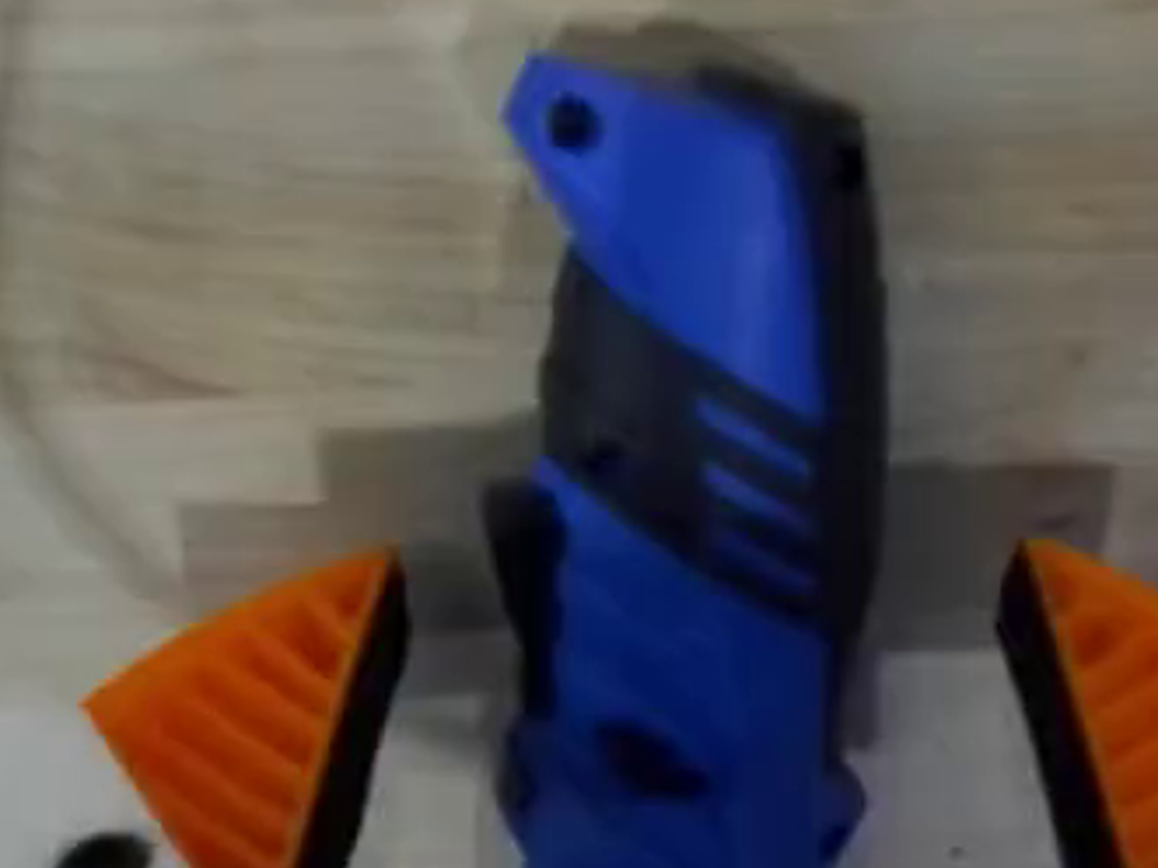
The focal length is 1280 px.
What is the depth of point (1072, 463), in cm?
20.2
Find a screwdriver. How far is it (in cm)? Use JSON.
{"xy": [701, 379], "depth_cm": 15.6}
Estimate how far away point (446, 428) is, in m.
0.195
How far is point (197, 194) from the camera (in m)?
0.179
